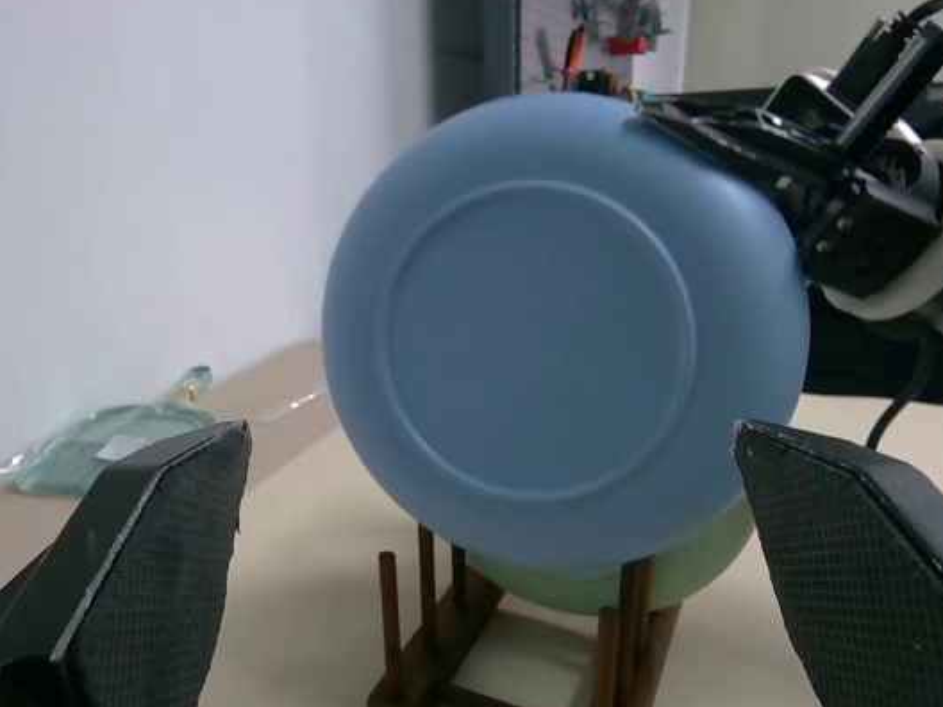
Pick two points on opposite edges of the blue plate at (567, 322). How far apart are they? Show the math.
Real span: about 16.1 cm
Edge pixels: (429, 528), (683, 150)
Span in the image = sqrt((683 - 429)^2 + (528 - 150)^2) = 455 px
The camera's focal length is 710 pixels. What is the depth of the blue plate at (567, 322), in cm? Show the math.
Depth = focal length * real span / span in the image = 710 * 16.1 / 455 = 25.1 cm
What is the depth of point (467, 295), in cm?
24.0
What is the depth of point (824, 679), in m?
0.080
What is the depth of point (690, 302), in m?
0.221
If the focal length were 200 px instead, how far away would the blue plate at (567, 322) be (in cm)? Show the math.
Depth = focal length * real span / span in the image = 200 * 16.1 / 455 = 7.1 cm
